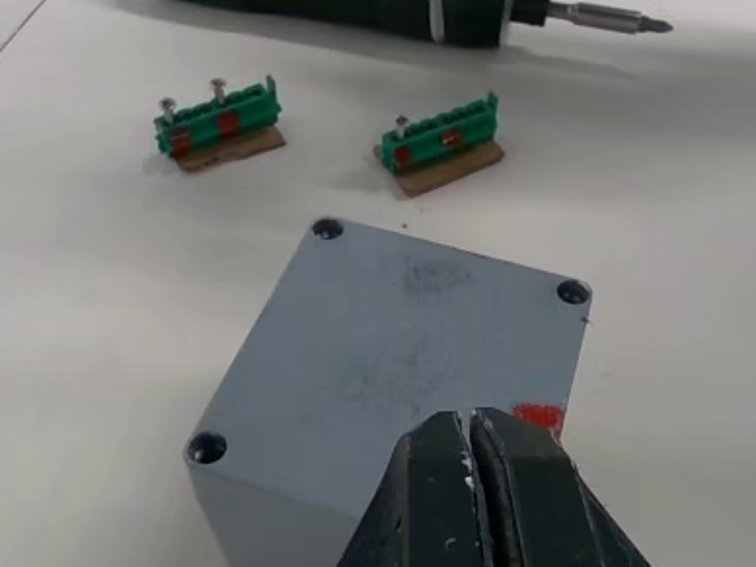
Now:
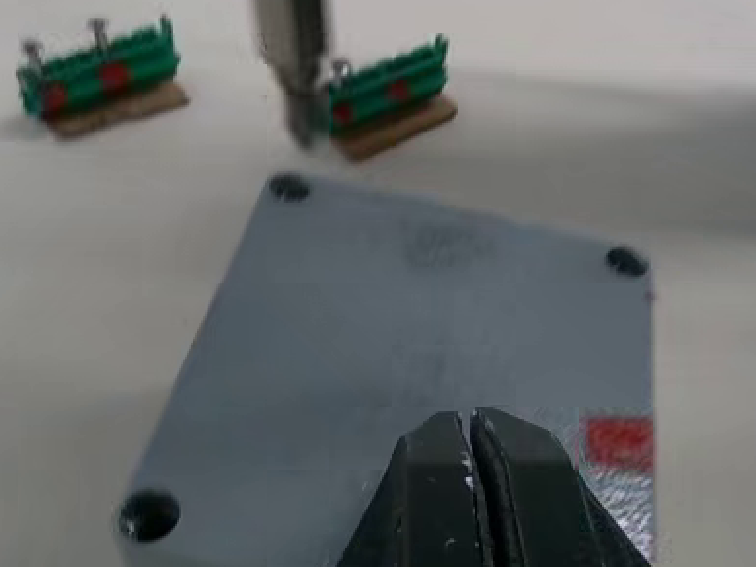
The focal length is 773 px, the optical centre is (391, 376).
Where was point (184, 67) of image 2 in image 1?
[283, 116]
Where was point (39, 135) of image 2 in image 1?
[170, 170]
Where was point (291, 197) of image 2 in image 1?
[328, 236]
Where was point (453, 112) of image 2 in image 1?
[500, 155]
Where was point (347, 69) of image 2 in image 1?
[409, 122]
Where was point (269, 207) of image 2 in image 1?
[310, 243]
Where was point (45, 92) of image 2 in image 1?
[174, 136]
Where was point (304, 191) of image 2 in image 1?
[339, 231]
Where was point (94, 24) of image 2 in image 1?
[214, 83]
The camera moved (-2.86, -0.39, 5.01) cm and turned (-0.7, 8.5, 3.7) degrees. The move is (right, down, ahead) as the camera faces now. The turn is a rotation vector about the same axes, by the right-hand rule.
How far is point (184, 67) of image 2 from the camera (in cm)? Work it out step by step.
Match in image 1: (283, 116)
Lens distortion: small
Without the rotation = (283, 116) rotated by (0.7, -8.5, -3.7) degrees = (144, 108)
Parallax in y = 108 − 67 = 41 px
Pixels from centre = 108 − 376 = -268 px
Depth = (focal length × move down − pixels from centre × move ahead) / parallax = (773 × (-0.39) − (-268) × 5.01) / 41 = (-301.47 − (-1342.68)) / 41 = 1041.21 / 41 = 25.4 cm
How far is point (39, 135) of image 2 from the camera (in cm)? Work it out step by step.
Match in image 1: (170, 170)
Lens distortion: small
Without the rotation = (170, 170) rotated by (0.7, -8.5, -3.7) degrees = (24, 167)
Parallax in y = 167 − 135 = 32 px
Pixels from centre = 167 − 376 = -209 px
Depth = (focal length × move down − pixels from centre × move ahead) / parallax = (773 × (-0.39) − (-209) × 5.01) / 32 = (-301.47 − (-1047.09)) / 32 = 745.62 / 32 = 23.3 cm
